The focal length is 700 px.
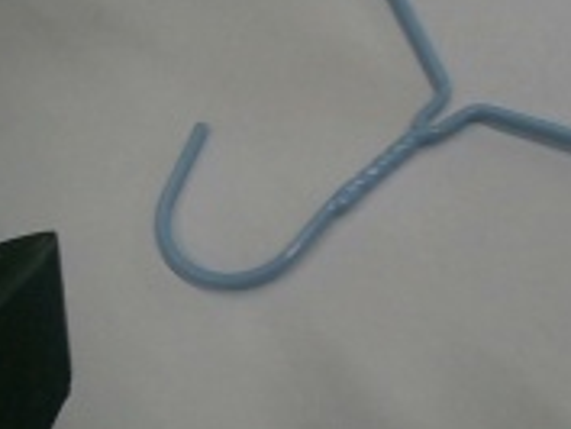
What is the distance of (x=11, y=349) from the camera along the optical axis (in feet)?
0.261

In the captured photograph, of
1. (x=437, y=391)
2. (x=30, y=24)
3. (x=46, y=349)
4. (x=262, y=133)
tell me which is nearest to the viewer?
(x=46, y=349)

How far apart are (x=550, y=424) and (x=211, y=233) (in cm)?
10.7

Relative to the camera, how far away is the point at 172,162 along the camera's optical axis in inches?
8.96

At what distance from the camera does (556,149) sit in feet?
0.685

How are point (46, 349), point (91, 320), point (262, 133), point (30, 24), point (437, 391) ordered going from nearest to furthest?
point (46, 349)
point (437, 391)
point (91, 320)
point (262, 133)
point (30, 24)

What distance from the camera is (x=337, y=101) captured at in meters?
0.230

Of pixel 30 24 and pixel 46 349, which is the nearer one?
pixel 46 349

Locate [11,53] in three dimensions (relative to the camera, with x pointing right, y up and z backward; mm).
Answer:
(-102, 60, -263)

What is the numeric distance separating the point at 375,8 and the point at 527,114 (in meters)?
0.067

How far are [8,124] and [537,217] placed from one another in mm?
178

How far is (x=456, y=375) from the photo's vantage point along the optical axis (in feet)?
0.594

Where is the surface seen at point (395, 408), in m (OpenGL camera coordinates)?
(0.028, -0.050, -0.179)

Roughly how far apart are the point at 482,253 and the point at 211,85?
0.107 m

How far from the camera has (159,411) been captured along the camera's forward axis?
0.189m

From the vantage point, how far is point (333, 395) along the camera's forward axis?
0.602 ft

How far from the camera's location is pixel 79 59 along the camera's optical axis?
0.839 feet

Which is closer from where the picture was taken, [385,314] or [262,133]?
[385,314]

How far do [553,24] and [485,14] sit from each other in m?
0.022

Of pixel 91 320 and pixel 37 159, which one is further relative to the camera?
pixel 37 159

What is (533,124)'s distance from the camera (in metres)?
0.212

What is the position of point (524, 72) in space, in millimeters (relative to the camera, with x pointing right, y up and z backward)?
(76, 45, -224)
